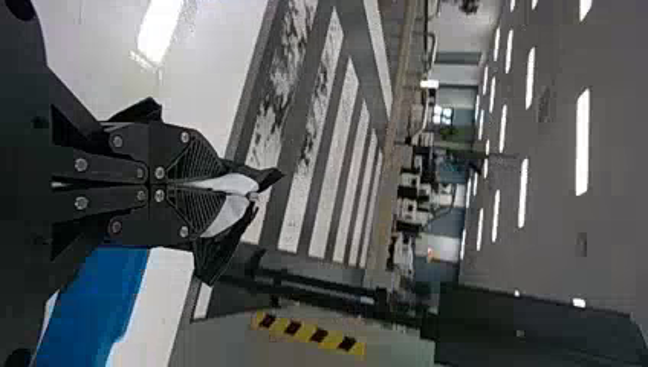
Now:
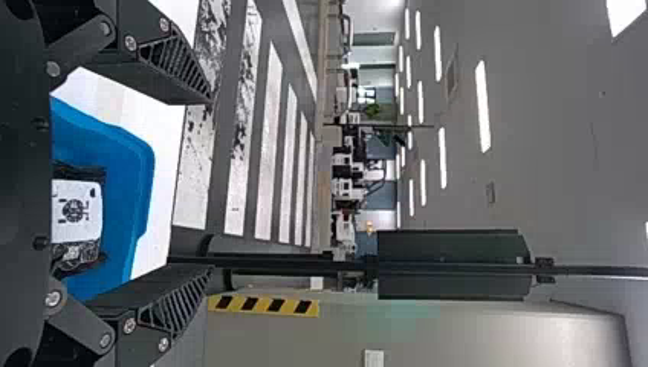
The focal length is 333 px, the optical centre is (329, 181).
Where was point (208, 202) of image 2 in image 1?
[265, 216]
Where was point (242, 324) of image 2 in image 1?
[281, 351]
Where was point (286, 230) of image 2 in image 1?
[342, 249]
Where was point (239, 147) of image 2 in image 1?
[304, 162]
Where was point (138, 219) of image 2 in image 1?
[116, 317]
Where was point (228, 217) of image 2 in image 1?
[284, 233]
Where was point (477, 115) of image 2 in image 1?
[573, 151]
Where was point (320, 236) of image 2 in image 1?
[376, 256]
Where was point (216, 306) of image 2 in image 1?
[259, 324]
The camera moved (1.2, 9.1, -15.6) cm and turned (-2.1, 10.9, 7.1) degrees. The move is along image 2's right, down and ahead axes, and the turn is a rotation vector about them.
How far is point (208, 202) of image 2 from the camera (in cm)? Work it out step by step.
In image 1: (265, 216)
Lens distortion: small
With the camera's turn undone = (265, 216) rotated by (2.1, -10.9, -7.1) degrees = (201, 217)
Disparity in y = 217 − 202 = 15 px
Pixels from centre = 217 − 181 = 36 px
Depth = (focal length × move down − pixels from centre × move ahead) ÷ disparity = (333 × 9.1 − 36 × (-15.6)) ÷ 15 = (3030.3 − (-561.6)) ÷ 15 = 3591.9 ÷ 15 = 239.5 cm
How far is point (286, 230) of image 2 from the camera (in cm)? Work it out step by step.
In image 1: (342, 249)
Lens distortion: small
With the camera's turn undone = (342, 249) rotated by (2.1, -10.9, -7.1) degrees = (286, 239)
Disparity in y = 239 − 230 = 9 px, too small to triangulate
Estimated depth ≈ 460.7 cm
